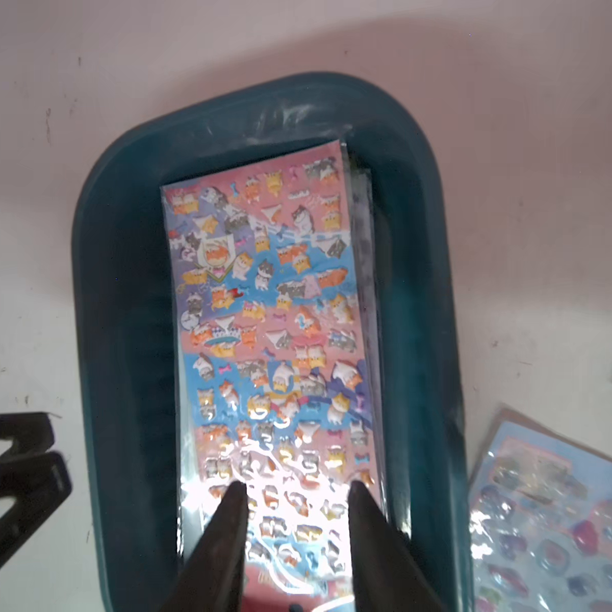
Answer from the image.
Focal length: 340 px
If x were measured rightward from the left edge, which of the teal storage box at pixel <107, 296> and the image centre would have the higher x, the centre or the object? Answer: the centre
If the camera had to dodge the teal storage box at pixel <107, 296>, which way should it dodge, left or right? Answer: right
